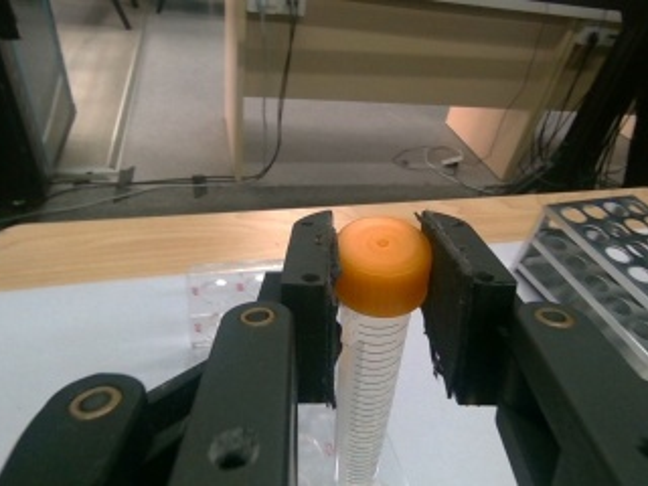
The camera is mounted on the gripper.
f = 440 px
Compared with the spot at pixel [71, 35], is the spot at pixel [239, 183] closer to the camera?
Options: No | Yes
Yes
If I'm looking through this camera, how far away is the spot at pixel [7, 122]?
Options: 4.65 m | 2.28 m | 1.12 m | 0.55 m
1.12 m
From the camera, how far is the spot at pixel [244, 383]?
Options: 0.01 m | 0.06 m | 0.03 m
0.06 m
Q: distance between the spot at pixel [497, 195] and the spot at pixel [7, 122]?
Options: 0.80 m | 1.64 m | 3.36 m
1.64 m
